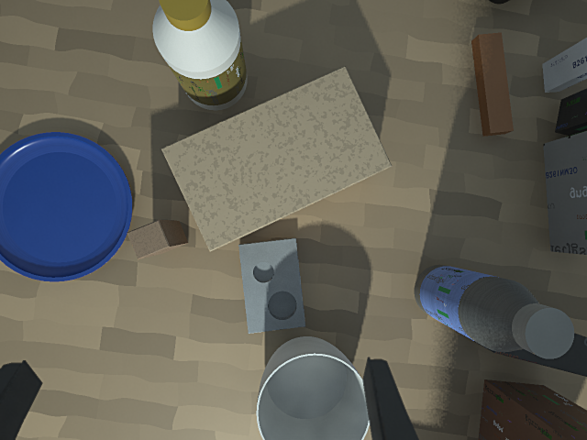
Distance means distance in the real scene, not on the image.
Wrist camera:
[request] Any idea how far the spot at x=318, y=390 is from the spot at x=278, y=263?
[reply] ~12.7 cm
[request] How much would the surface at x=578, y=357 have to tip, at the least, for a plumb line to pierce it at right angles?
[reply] ~0 degrees
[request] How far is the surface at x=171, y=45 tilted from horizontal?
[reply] ~56 degrees
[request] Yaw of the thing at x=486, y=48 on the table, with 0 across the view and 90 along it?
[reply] ~83 degrees
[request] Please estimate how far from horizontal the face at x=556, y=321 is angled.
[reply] ~0 degrees
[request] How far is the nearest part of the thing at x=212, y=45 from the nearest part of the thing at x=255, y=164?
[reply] ~2.6 cm
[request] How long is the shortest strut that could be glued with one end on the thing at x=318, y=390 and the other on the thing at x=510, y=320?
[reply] ~8.3 cm
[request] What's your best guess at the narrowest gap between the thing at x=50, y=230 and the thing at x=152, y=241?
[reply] ~1.9 cm
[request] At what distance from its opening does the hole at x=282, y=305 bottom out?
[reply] ~1.1 cm
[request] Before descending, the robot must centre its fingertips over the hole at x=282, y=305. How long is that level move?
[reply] ~4.3 cm
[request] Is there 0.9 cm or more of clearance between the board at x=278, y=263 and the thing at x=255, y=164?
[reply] no
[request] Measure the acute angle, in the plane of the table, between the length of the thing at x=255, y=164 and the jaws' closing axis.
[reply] ~25 degrees
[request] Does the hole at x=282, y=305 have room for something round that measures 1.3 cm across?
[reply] yes
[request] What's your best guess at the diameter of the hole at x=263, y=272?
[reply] ~1.9 cm
